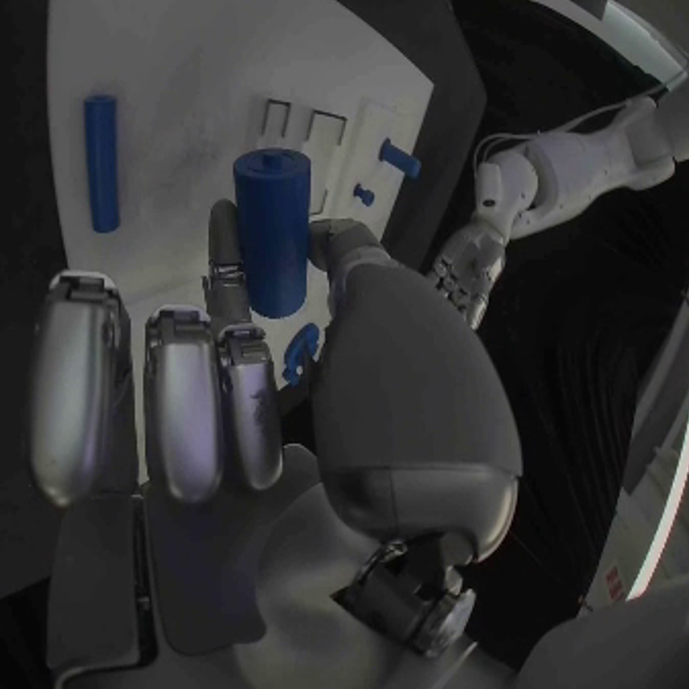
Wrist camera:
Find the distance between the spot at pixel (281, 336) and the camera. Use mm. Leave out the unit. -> 317
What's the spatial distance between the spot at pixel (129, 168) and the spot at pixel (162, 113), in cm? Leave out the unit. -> 2.8
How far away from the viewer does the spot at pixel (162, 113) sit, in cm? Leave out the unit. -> 9.2
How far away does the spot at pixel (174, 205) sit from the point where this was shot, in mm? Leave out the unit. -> 127
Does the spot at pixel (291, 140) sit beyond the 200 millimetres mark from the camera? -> No
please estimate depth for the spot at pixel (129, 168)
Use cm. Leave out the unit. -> 9.4
